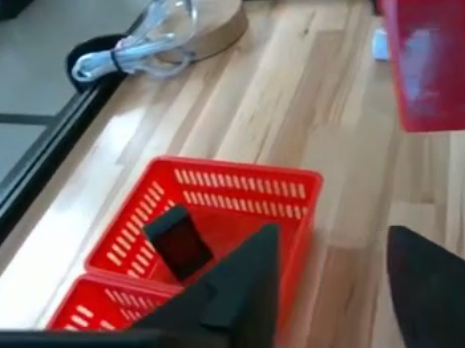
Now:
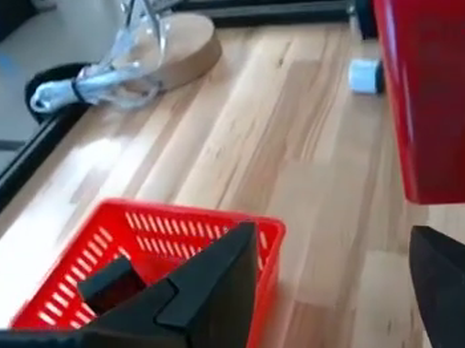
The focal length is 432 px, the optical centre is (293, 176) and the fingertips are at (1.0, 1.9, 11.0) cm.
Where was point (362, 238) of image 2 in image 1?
[387, 190]
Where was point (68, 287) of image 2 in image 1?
[129, 232]
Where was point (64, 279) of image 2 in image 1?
[125, 226]
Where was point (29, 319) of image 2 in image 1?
[99, 260]
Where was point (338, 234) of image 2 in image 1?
[366, 187]
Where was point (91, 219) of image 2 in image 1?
[144, 175]
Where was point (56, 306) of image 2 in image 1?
[120, 247]
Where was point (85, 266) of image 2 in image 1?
[143, 215]
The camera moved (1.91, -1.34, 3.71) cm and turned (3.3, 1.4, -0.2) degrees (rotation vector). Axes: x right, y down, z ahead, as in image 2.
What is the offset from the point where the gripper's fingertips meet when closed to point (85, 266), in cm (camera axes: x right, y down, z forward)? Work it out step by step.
Match in image 1: (143, 215)
Lens distortion: small
Corrected for the turn = (143, 215) rotated by (-3.3, -1.4, 0.2) degrees = (130, 240)
Disparity in x = 130 − 85 = 45 px
Pixels from centre = 130 − 293 = -163 px
Depth = (focal length × move right − pixels from centre × move ahead) ÷ disparity = (432 × 1.91 − (-163) × 3.71) ÷ 45 = (825.12 − (-604.73)) ÷ 45 = 1429.85 ÷ 45 = 31.8 cm
Right of the camera = (x − centre x) × depth ÷ focal length = (85 − 293) × 31.8 ÷ 432 = -15.3 cm
Down from the camera = (y − centre y) × depth ÷ focal length = (266 − 176) × 31.8 ÷ 432 = 6.6 cm
From the fingertips = (right, down, depth) − fingertips = (-15.3, 6.6, 31.8) − (1.0, 1.9, 11.0) = (-16.3, 4.7, 20.8) cm
Is that point where the fingertips would close? no
